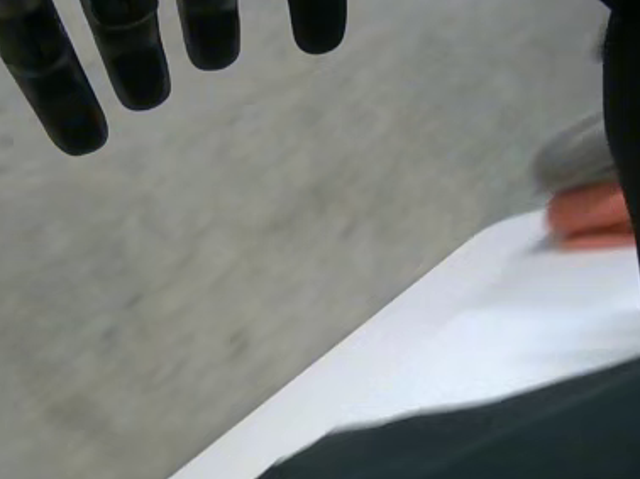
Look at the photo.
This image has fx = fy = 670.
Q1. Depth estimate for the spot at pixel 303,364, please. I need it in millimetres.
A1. 759mm from the camera.

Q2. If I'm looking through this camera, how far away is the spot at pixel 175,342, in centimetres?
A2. About 67.9cm.

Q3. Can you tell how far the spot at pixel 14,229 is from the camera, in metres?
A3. 0.615m.

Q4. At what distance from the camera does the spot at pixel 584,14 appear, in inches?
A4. The camera is 47.6in from the spot at pixel 584,14.

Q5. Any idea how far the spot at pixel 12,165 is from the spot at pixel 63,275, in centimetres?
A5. Roughly 11.0cm in a straight line.

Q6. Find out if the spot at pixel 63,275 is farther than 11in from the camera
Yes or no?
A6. Yes.

